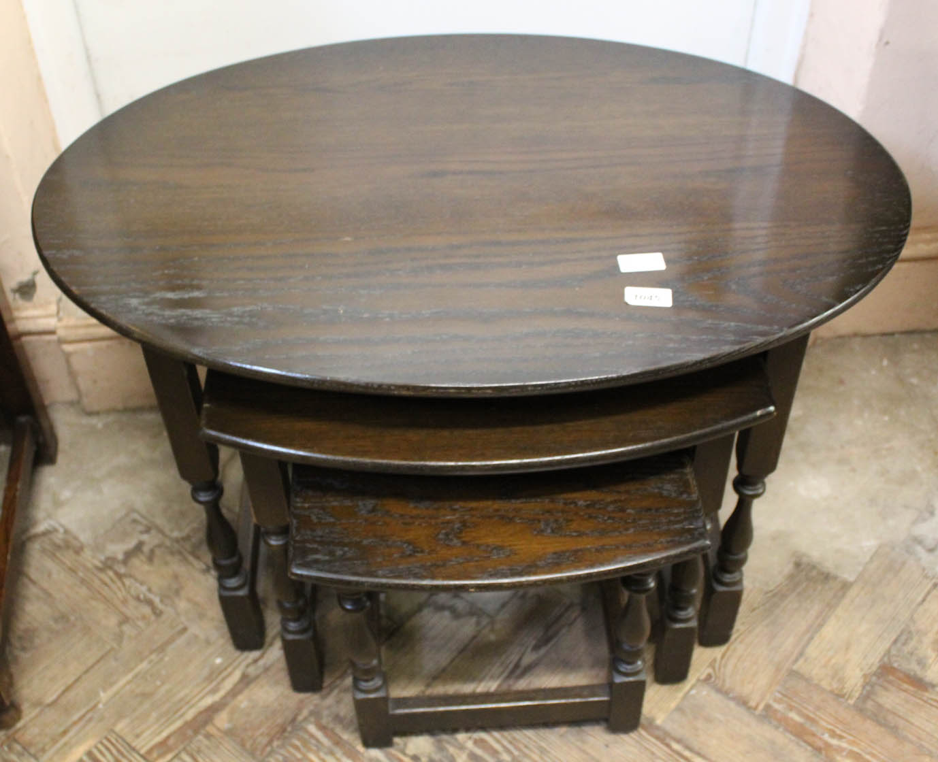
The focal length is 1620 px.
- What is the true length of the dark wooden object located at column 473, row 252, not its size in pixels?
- 2.6 feet
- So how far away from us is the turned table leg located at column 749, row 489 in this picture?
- 5.4 feet
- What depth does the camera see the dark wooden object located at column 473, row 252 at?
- 4.8 feet
